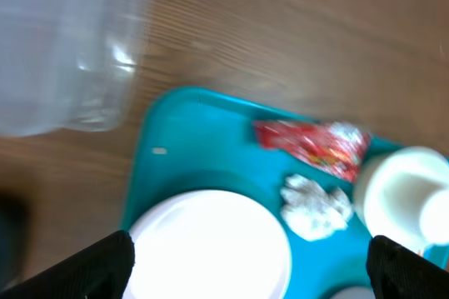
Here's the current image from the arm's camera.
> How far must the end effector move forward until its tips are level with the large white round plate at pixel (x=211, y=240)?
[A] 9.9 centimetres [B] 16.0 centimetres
B
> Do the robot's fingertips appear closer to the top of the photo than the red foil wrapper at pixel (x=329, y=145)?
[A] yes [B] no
B
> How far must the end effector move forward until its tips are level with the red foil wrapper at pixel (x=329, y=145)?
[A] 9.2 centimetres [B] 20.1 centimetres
B
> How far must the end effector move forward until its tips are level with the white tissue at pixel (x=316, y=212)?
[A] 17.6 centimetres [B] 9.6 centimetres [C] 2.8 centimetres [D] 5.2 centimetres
A
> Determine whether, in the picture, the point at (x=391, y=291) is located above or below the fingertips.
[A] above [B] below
B
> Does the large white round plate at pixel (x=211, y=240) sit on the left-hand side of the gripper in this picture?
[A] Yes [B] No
A
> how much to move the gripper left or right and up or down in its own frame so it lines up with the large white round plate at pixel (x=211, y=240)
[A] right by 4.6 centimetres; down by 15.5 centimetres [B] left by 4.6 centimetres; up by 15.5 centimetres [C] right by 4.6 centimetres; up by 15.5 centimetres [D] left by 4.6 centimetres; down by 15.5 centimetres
D
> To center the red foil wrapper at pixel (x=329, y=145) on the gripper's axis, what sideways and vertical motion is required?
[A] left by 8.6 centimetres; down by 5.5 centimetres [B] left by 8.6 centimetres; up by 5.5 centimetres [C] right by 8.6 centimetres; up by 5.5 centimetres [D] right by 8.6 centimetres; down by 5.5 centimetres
D
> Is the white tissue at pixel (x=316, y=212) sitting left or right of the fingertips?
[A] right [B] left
A
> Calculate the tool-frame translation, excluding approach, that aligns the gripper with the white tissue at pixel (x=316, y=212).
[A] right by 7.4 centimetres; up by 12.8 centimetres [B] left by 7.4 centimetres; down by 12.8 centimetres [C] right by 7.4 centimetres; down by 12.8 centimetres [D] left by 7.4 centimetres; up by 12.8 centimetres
C
